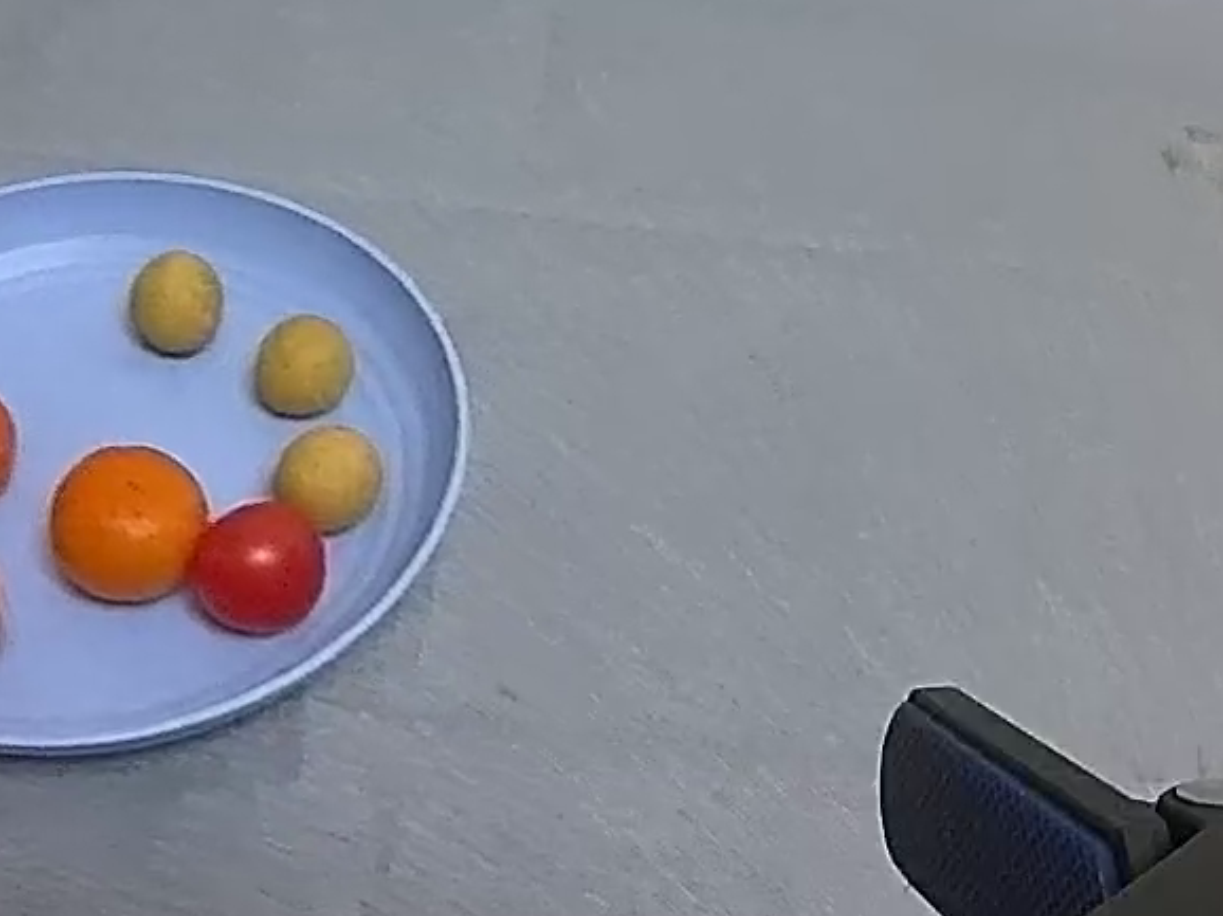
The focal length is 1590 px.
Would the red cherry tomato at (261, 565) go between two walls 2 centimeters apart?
no
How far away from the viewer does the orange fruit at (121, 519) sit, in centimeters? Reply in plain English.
The camera's distance to the orange fruit at (121, 519) comes out to 36.8 centimeters.
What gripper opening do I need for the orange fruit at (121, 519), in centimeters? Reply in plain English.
The physical width of the orange fruit at (121, 519) comes out to 3.6 centimeters.
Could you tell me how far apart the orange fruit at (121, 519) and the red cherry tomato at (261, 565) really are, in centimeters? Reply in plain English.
Straight-line distance, the orange fruit at (121, 519) to the red cherry tomato at (261, 565): 3.5 centimeters.
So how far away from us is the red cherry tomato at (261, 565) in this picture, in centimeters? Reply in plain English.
The scene depth at the red cherry tomato at (261, 565) is 36.3 centimeters.
